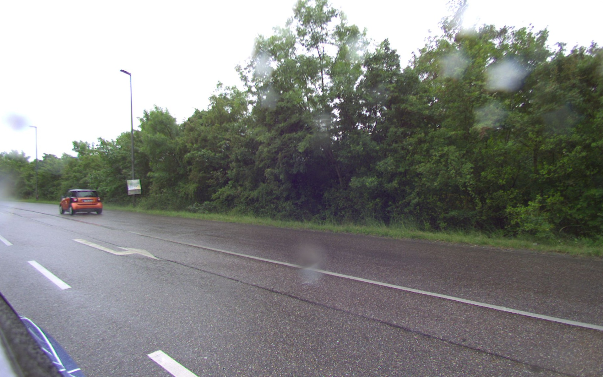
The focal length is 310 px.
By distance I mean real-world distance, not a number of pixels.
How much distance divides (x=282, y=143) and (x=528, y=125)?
9112 mm

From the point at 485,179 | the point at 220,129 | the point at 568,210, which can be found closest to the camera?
the point at 568,210

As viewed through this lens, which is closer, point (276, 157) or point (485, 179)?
point (485, 179)

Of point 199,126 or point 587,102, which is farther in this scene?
point 199,126

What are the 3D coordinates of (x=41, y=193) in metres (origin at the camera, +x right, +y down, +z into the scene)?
(-33.93, 0.76, 41.70)

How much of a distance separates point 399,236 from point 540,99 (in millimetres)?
6015

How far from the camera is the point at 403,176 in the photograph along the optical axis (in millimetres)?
10781

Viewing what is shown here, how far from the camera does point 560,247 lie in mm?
6950

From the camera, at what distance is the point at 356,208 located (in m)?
11.4

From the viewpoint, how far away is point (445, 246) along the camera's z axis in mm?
8187

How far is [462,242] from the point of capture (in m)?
7.99

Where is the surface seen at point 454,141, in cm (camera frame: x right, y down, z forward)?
(537, -153, 1065)

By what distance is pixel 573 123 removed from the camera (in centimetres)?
842

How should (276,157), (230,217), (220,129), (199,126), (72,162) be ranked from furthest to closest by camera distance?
(72,162) → (199,126) → (220,129) → (230,217) → (276,157)

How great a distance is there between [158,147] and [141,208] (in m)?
4.47

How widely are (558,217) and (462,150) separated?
2951mm

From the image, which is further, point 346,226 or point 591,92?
point 346,226

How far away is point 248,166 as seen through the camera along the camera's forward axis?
16792mm

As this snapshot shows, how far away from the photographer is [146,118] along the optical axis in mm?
24437

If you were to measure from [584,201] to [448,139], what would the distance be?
13.1 ft

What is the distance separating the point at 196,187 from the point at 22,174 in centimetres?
5380

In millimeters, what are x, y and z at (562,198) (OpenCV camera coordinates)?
(6933, 274, 8175)

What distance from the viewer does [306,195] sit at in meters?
14.1
